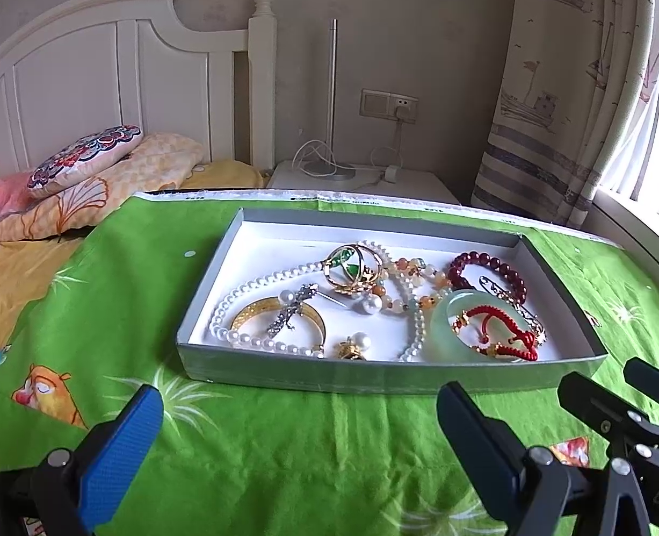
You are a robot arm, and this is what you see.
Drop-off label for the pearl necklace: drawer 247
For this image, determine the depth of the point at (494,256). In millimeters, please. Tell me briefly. The point at (494,256) is at a depth of 314mm.
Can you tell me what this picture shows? A shallow box of assorted jewelry sits on a green patterned cloth in a bedroom, with black gripper parts visible along the bottom and right edges.
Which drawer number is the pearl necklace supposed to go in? Drawer 247
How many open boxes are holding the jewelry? There is one open box.
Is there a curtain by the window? Yes, there is.
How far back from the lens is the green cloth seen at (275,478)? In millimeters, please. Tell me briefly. The estimated depth of the green cloth seen at (275,478) from the camera is 133mm.
